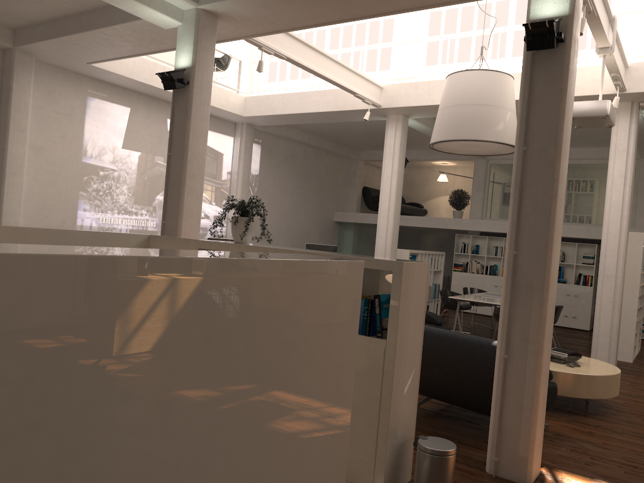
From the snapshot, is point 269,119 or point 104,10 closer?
point 104,10

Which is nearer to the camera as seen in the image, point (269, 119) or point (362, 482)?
point (362, 482)

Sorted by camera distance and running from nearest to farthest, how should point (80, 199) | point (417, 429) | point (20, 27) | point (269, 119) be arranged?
point (417, 429)
point (20, 27)
point (80, 199)
point (269, 119)

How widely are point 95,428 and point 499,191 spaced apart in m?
17.3

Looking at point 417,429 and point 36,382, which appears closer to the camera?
point 36,382

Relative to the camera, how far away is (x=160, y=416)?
8.09 ft

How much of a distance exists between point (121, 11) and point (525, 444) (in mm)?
7997

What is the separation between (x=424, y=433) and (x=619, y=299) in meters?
6.08

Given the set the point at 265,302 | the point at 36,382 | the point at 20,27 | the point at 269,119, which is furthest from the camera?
the point at 269,119

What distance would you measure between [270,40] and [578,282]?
38.3 ft

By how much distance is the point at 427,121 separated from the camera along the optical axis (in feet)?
46.1

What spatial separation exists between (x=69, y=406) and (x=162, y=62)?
38.1ft

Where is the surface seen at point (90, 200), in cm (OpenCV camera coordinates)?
(-501, -89, 1209)

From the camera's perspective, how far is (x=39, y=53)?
34.1 feet

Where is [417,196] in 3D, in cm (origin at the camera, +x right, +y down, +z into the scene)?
(405, -191, 2371)

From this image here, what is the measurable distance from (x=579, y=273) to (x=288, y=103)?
378 inches

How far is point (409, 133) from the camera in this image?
16.6 metres

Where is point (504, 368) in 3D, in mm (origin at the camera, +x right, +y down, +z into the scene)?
(1662, 1162, 5091)

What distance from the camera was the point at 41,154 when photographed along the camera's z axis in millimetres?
11106

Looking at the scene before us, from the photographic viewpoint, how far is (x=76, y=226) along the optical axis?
11.9 meters

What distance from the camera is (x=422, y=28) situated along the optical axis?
13014 millimetres

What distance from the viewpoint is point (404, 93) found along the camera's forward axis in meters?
12.0

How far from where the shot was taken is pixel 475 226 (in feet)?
56.9
